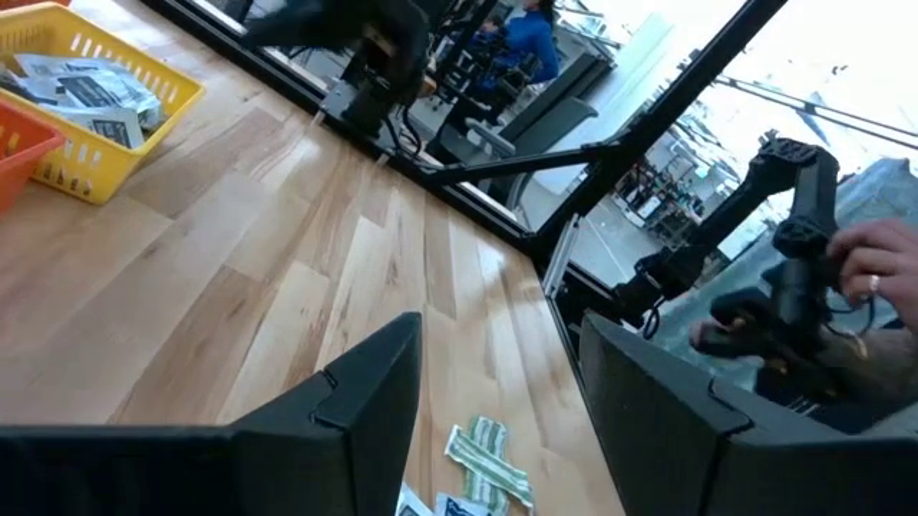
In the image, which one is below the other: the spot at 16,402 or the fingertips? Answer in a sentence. The spot at 16,402 appears below the fingertips in the image.
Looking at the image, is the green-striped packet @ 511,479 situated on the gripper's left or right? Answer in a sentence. To line up with the green-striped packet @ 511,479, the gripper must shift right.
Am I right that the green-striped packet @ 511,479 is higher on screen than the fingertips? No.
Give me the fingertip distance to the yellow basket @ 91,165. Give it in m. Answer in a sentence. The distance from the fingertips to the yellow basket @ 91,165 is 0.310 metres.
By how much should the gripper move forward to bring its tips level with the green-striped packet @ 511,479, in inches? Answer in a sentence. Depth-wise, along the approach, the green-striped packet @ 511,479 lies in front of the fingers by 7.3 inches.
